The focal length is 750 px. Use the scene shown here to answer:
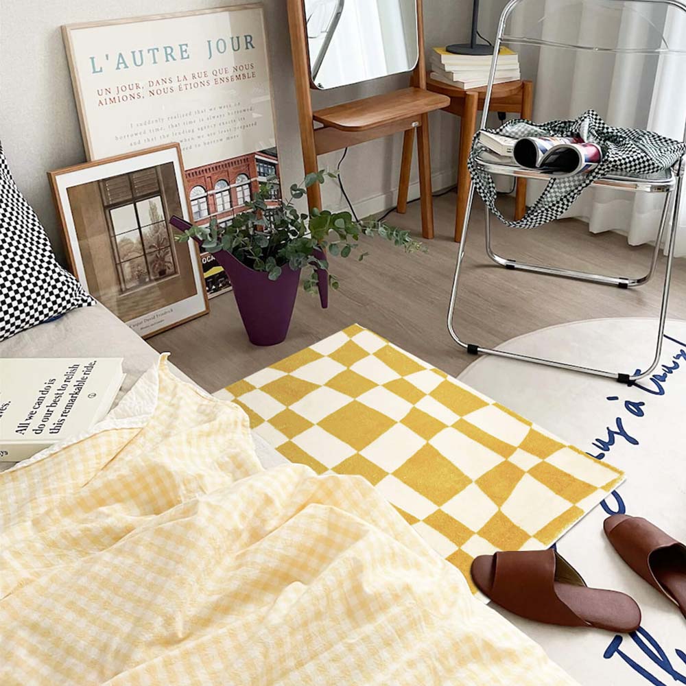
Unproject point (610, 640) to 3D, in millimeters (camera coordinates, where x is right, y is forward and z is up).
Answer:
(464, 1296, -515)

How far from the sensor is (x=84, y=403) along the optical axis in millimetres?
1253

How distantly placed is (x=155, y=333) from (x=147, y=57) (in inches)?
30.8

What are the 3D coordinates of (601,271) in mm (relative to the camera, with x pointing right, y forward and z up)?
(876, 2541, 243)

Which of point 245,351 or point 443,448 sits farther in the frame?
point 245,351

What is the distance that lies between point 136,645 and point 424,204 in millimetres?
2142

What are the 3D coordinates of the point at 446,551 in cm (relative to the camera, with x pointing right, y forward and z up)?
(20, 147, -41)

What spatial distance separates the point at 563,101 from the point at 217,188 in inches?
52.5

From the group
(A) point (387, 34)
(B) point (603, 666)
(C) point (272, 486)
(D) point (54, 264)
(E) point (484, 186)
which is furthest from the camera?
(A) point (387, 34)

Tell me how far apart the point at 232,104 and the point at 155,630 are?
1.80m

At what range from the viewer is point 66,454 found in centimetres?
113

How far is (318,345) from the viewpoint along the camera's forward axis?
213 cm

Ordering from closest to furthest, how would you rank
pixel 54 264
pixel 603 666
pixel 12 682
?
pixel 12 682 → pixel 603 666 → pixel 54 264

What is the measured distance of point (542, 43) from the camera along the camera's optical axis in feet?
7.35

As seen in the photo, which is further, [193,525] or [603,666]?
[603,666]

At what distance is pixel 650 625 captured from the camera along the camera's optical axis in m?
1.33

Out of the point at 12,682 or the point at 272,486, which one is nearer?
the point at 12,682

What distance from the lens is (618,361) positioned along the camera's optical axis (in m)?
2.06

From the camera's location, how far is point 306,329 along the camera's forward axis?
7.36 ft

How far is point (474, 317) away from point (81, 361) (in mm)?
1273

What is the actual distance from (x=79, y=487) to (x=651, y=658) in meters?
0.98

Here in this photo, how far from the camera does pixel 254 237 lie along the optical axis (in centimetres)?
204

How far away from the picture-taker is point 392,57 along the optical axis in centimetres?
252
